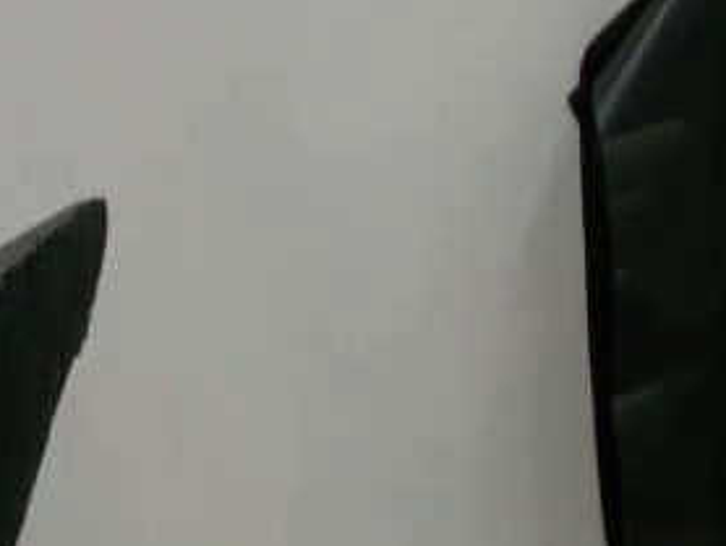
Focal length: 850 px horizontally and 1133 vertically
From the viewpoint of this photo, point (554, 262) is 0.567 m away.
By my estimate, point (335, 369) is 0.580 m from the camera.
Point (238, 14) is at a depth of 0.535 m.
